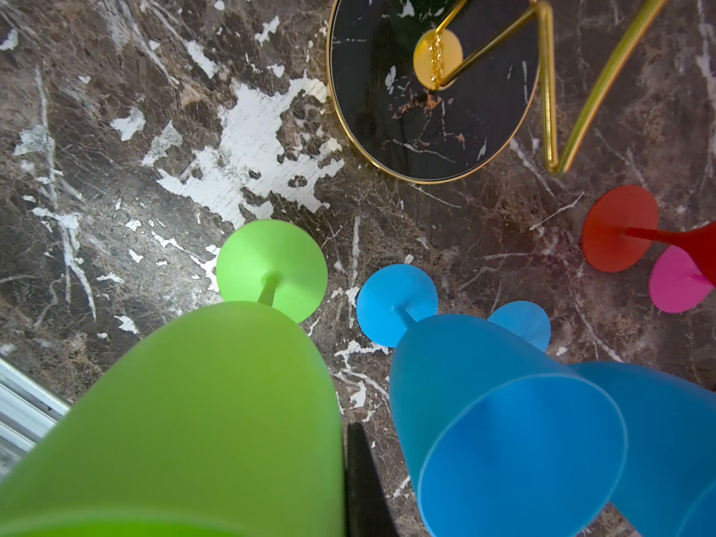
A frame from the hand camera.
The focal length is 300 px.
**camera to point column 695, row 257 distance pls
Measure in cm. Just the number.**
22.6

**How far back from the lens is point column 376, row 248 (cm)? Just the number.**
25.9

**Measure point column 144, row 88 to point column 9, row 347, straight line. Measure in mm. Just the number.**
225

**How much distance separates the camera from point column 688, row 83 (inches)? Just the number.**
10.6

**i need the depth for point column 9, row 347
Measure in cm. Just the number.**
22.7

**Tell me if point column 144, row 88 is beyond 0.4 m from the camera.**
no

